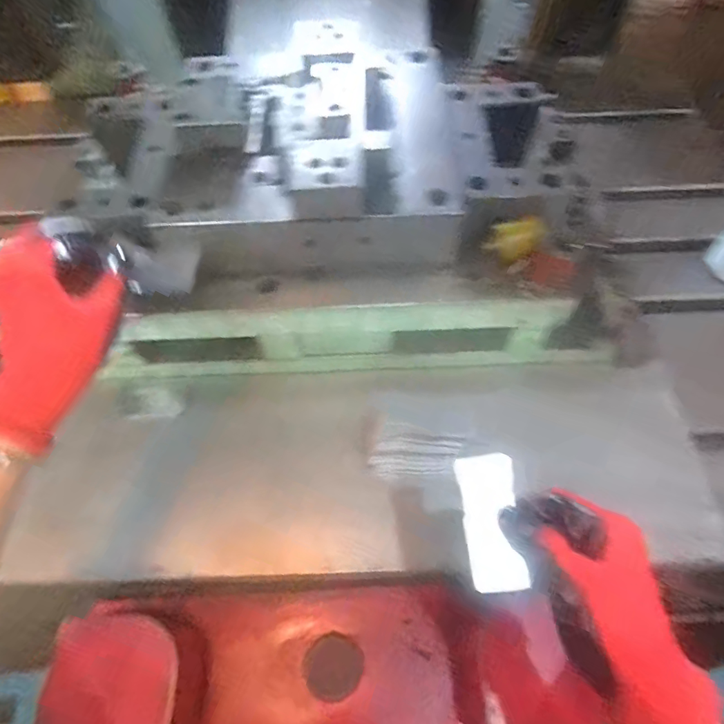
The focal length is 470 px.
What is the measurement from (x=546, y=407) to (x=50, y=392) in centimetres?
47.3

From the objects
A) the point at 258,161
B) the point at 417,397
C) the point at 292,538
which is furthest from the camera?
the point at 417,397

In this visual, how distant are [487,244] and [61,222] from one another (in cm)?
35.0

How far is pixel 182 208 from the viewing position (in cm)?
41.6

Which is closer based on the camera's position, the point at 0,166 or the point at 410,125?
the point at 410,125

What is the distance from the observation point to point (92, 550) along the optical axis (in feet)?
1.564

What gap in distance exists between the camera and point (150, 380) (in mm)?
539

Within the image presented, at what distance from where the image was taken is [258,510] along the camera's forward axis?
1.630ft

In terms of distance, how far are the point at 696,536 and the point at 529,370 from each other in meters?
0.228

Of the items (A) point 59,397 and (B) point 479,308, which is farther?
(B) point 479,308

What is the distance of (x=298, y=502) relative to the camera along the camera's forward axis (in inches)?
19.69

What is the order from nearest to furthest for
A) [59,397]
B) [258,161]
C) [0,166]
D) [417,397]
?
[59,397]
[258,161]
[417,397]
[0,166]

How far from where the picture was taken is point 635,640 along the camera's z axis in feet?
0.848

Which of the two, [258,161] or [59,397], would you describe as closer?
[59,397]

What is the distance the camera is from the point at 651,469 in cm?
48.3

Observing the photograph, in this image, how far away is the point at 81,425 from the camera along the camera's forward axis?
51.2cm

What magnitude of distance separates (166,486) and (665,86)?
985 mm

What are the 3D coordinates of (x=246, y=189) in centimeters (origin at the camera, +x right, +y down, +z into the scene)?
(-10.6, -15.8, 42.5)

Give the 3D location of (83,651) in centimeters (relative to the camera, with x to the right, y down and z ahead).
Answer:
(-26.3, 27.3, 43.9)

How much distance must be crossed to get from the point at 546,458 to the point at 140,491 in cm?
45.3

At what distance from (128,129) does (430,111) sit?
329 millimetres

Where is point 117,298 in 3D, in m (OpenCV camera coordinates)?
(-0.172, -0.045, 0.327)

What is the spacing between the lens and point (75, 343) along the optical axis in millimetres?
304
